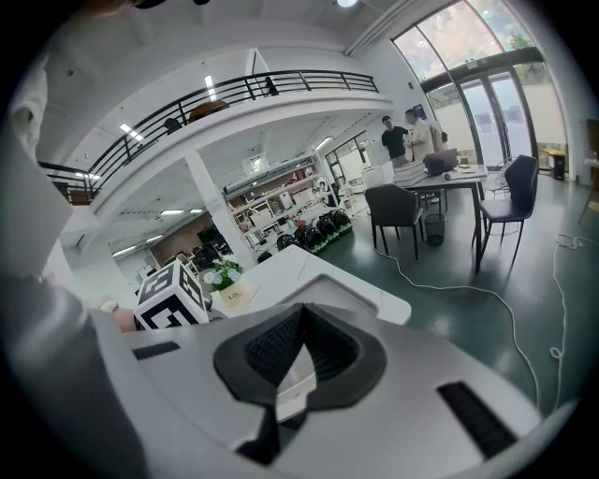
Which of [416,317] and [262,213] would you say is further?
[262,213]

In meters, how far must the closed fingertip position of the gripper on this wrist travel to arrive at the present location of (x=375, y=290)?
0.270

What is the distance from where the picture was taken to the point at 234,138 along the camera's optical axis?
81.28 inches

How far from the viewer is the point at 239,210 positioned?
2.209 meters

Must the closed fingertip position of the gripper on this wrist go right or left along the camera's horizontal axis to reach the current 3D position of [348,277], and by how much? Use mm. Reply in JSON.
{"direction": "right", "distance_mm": 135}

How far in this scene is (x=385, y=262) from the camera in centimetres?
140.1

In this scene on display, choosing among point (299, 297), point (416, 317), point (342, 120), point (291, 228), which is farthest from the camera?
point (342, 120)

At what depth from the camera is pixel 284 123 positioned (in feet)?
7.611

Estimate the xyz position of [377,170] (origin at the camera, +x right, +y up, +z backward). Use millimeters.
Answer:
(728, 648, -1223)

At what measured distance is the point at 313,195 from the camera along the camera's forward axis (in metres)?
2.689

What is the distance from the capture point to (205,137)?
1.732 m

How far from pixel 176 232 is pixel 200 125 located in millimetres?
5778

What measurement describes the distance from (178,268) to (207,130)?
2.756 meters

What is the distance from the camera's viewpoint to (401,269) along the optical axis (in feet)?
3.908

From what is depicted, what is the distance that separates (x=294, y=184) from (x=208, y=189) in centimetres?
147.9

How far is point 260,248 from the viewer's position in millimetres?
2655

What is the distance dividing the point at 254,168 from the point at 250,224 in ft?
3.276

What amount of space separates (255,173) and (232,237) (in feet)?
3.801

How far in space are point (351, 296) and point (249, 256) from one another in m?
2.384

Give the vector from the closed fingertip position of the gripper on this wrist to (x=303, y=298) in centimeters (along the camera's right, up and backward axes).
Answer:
(0.8, -11.7, -26.1)

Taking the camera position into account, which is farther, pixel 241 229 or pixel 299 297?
pixel 241 229

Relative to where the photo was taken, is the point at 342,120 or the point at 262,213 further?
the point at 342,120

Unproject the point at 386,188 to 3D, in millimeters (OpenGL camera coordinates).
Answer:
(650, 379, -991)

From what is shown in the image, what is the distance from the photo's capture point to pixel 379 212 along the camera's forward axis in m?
1.193

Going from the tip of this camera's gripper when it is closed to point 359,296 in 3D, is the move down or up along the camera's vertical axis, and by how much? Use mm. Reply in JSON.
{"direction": "down", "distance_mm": 76}

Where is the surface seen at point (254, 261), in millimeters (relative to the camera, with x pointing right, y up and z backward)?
(-898, -454, -2469)

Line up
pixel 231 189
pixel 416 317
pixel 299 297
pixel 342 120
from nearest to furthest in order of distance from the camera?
pixel 299 297
pixel 416 317
pixel 231 189
pixel 342 120
